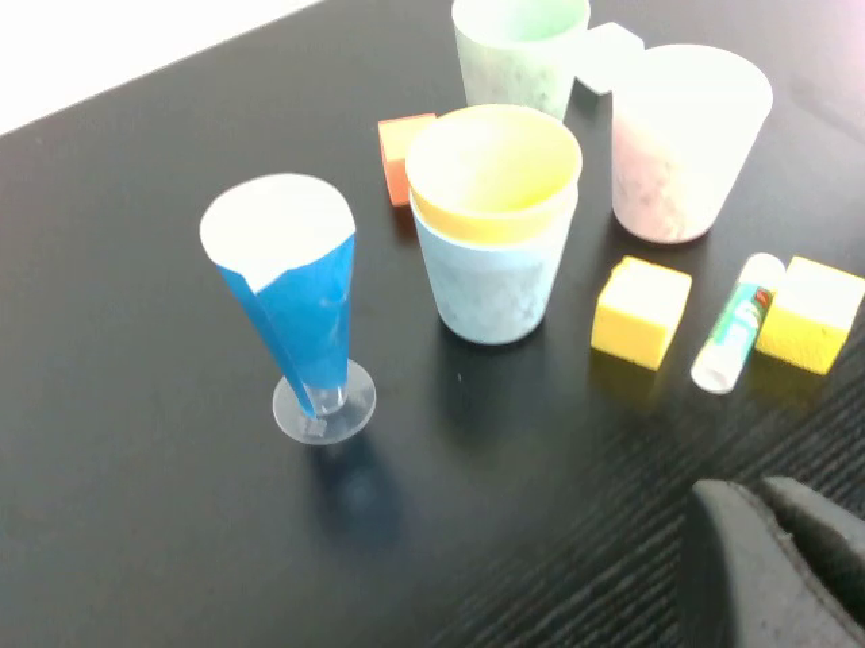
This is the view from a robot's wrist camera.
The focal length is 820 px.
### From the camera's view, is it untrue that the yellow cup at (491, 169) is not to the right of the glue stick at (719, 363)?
no

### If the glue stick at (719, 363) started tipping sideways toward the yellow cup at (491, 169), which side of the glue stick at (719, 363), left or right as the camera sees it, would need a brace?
left

